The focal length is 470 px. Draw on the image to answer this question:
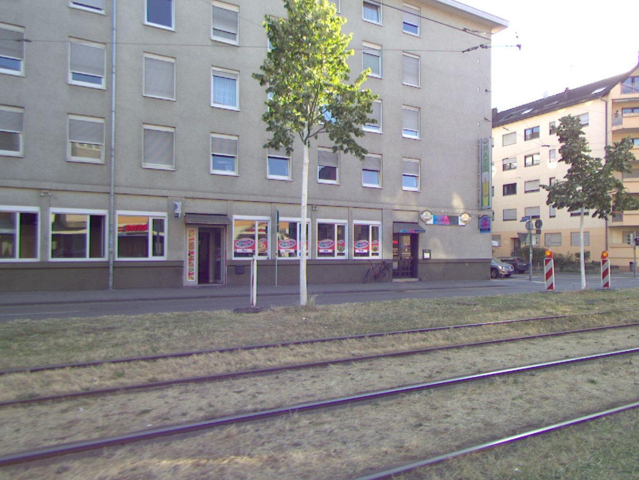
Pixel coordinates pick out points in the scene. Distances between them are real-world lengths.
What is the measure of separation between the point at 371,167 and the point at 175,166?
9.57m

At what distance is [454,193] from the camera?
86.7 ft

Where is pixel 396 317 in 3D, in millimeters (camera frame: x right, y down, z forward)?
(1609, 1541, 9686)

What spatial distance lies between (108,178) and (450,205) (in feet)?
56.5

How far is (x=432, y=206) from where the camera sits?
25.6 m

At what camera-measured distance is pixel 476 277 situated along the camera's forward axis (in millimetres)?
26234

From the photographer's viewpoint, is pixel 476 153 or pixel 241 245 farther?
pixel 476 153

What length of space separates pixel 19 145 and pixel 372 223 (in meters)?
15.0

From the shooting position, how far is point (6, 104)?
56.1 feet

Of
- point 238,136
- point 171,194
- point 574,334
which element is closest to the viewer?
point 574,334

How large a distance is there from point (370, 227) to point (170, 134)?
33.9 ft

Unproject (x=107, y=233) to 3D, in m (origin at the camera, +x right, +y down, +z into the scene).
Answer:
(-7.94, -0.24, 18.42)

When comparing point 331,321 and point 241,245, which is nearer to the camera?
point 331,321

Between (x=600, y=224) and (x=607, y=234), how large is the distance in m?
1.09

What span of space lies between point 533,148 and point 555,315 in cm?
4390

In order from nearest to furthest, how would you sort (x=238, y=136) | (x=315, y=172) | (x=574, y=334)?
(x=574, y=334), (x=238, y=136), (x=315, y=172)

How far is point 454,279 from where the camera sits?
2463 centimetres

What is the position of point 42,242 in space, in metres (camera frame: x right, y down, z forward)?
(-9.74, 0.08, 17.50)

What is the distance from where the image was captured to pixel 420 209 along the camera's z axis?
82.9 feet

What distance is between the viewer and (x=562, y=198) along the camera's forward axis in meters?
14.6

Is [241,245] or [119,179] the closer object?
[119,179]

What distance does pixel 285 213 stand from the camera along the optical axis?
21.7 meters

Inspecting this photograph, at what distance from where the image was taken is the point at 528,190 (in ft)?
162
